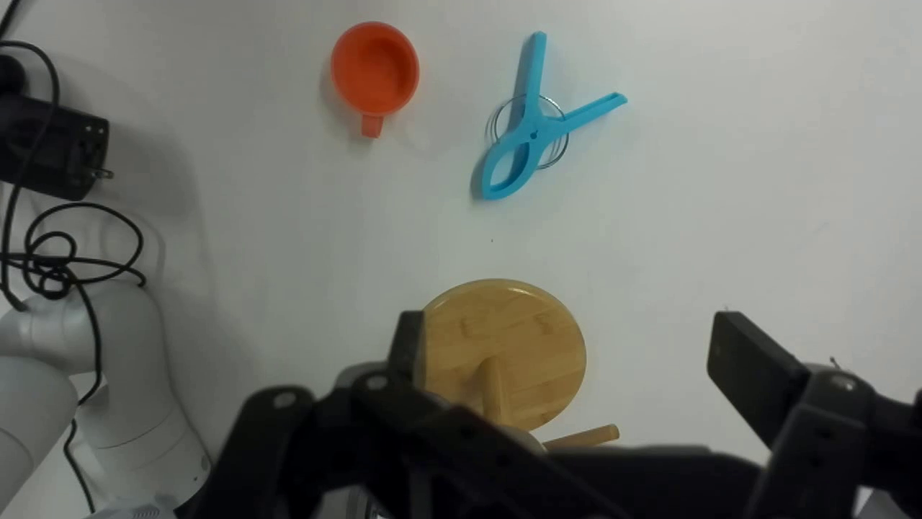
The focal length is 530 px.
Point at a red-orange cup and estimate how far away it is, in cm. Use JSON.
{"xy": [374, 68], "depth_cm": 36.7}
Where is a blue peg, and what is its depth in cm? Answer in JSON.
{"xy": [534, 136], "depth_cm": 38.8}
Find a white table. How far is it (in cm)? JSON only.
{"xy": [670, 231], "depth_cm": 42.9}
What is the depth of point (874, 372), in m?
0.48
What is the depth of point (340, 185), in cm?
42.1
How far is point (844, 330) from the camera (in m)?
0.46
